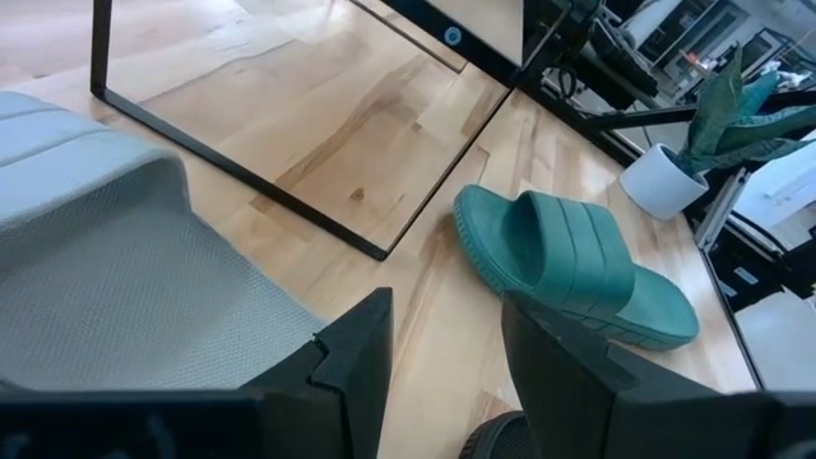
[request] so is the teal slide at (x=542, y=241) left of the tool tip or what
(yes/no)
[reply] no
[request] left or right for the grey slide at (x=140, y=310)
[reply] left
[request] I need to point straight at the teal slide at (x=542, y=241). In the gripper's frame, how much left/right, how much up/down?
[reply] right 8.1 centimetres and down 4.8 centimetres
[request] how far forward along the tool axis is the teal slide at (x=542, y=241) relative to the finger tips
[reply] 17.3 centimetres
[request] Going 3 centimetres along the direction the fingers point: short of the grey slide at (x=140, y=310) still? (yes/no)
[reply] yes
